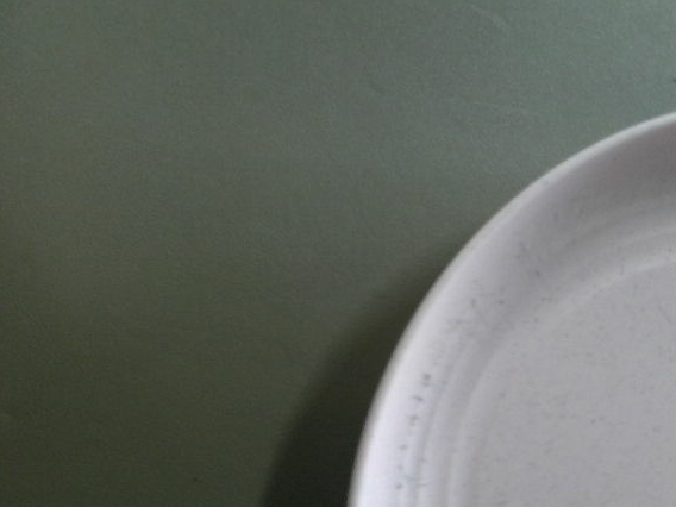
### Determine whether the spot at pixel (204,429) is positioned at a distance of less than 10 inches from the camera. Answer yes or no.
Yes.

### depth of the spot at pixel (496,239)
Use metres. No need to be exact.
0.16 metres.

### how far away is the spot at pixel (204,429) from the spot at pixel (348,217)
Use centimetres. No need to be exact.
7 centimetres.

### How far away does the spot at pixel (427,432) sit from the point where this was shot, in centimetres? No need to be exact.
16 centimetres.

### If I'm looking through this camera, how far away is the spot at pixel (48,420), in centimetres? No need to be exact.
15 centimetres.

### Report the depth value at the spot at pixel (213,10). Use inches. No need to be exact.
7 inches.

